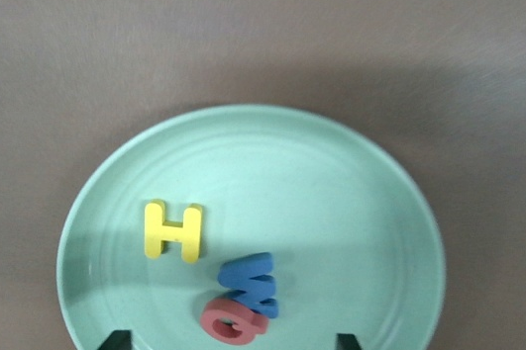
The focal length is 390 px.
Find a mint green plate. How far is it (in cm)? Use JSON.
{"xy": [287, 184], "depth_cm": 20.1}
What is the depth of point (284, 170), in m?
0.197
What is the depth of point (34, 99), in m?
0.193
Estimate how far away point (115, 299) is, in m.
0.219
